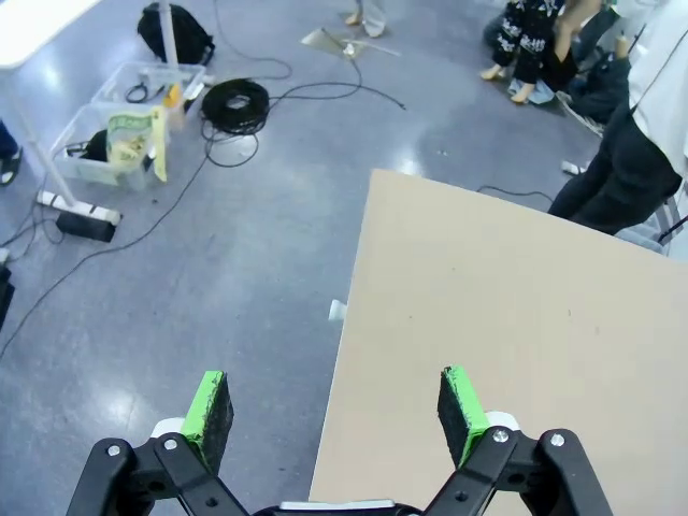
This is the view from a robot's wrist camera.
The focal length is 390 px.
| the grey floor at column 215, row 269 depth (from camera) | 144 centimetres |
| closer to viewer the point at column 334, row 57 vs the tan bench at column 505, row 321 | the tan bench at column 505, row 321 |
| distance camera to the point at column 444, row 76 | 213 centimetres |
